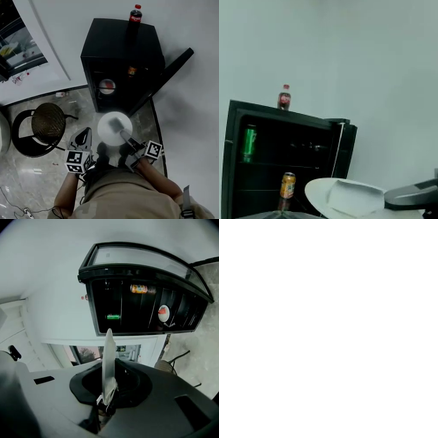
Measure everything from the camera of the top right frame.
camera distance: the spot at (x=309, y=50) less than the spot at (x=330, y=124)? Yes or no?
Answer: no
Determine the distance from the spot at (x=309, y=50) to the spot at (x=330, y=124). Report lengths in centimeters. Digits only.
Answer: 60.5
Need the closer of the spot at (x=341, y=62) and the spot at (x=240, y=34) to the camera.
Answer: spot at (x=240, y=34)
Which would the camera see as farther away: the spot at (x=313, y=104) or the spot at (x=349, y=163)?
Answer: spot at (x=313, y=104)
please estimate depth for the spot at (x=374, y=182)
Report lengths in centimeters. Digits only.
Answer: 68.2
